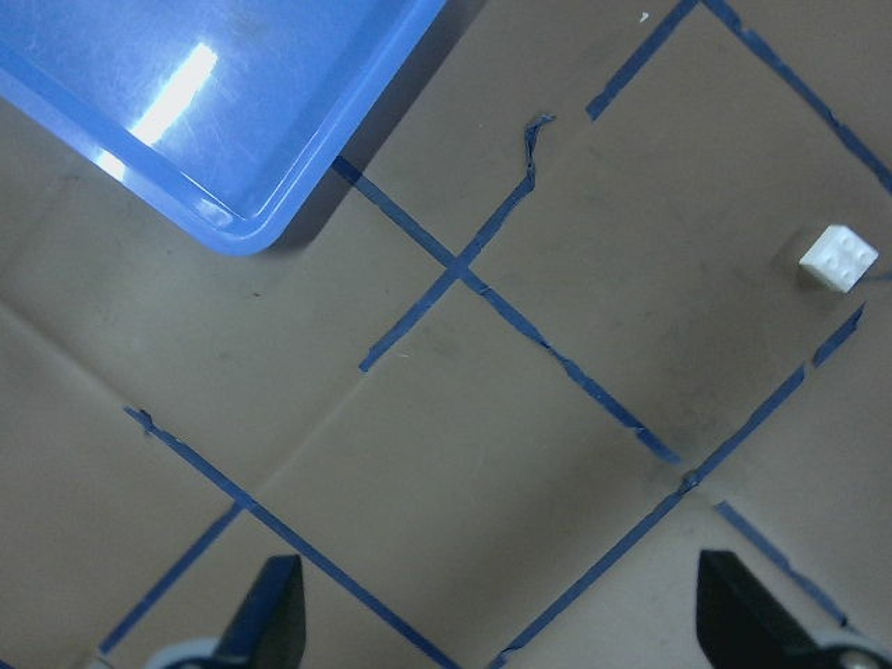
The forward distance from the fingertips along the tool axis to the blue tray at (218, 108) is 29.7 centimetres.
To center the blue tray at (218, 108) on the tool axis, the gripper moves 17.0 centimetres to the left and 18.6 centimetres up.
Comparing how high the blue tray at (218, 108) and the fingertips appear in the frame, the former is higher.
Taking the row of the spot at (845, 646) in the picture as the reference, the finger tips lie above it.
